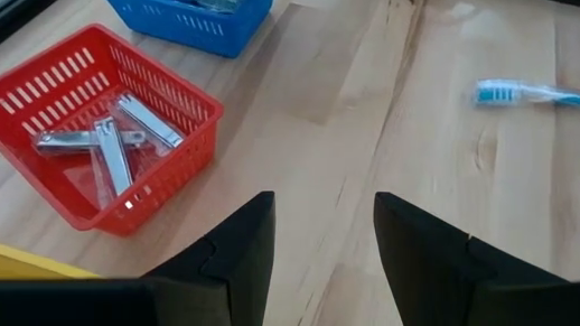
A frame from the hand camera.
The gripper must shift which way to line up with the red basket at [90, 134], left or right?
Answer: With the gripper as reference, the red basket at [90, 134] sits to the left.
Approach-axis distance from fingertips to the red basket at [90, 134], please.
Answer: Counting only the direction the gripper points, the red basket at [90, 134] is ahead of the jaw tips by 16.6 cm.
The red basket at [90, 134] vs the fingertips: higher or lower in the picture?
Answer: In the picture, the red basket at [90, 134] appears higher than the fingertips.
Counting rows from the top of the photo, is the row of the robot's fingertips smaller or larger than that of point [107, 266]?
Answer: The row number is smaller for the robot's fingertips.
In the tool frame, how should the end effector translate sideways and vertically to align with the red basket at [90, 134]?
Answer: The alignment correction needed for the red basket at [90, 134] in the gripper's own frame is 16.7 cm left and 2.9 cm down.
